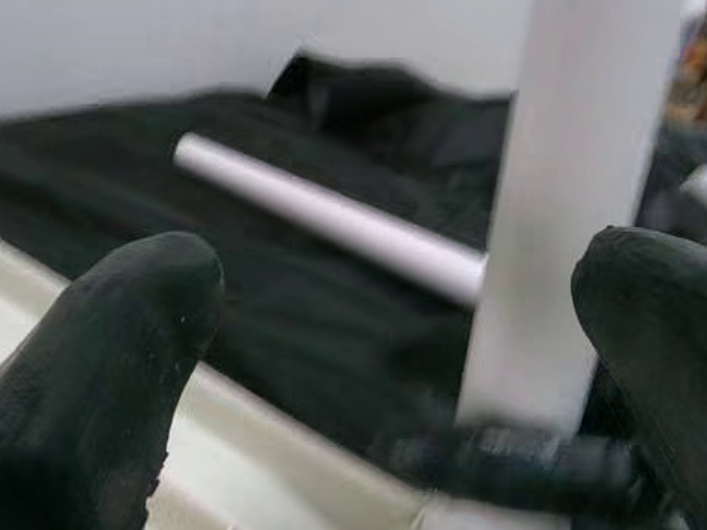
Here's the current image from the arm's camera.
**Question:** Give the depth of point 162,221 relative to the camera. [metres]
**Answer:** 0.46 m.

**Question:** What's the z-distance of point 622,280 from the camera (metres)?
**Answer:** 0.09 m.

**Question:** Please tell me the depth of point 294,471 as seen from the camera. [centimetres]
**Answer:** 28 cm.

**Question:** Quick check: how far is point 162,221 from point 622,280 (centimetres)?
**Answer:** 41 cm.

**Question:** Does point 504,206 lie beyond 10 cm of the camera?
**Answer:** Yes.

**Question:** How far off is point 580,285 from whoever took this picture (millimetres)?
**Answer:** 103 mm.

